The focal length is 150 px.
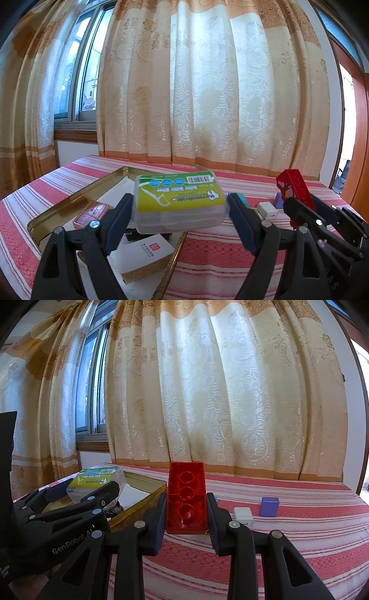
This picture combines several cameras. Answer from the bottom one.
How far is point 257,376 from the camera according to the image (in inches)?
15.05

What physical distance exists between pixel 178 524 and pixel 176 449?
451 mm

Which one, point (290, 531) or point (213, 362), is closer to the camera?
point (290, 531)

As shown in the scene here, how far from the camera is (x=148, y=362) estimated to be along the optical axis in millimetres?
489

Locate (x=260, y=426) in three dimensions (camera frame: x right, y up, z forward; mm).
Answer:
(249, 82, 426)

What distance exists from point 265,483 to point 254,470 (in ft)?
0.23

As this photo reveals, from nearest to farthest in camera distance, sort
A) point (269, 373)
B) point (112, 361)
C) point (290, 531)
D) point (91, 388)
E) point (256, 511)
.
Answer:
point (290, 531), point (256, 511), point (269, 373), point (112, 361), point (91, 388)

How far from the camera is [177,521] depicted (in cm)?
9.8

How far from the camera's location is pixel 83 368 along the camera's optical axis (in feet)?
2.59

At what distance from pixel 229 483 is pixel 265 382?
353 mm

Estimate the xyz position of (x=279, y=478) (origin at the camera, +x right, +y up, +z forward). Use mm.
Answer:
(347, -98, 441)

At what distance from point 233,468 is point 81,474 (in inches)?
18.11

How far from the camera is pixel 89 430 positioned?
0.87m

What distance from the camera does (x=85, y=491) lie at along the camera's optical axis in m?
0.14

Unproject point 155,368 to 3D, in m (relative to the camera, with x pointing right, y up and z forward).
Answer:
(-0.115, 0.320, 0.497)

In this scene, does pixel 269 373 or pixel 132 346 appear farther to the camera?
pixel 132 346

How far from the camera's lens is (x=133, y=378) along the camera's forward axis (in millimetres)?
536

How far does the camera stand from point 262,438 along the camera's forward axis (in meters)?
0.43

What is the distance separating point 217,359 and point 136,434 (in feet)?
1.43

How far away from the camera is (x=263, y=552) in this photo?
56 mm

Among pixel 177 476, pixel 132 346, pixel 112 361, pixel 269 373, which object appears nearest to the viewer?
pixel 177 476

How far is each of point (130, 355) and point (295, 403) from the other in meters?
0.68

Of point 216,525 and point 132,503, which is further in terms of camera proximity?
point 132,503
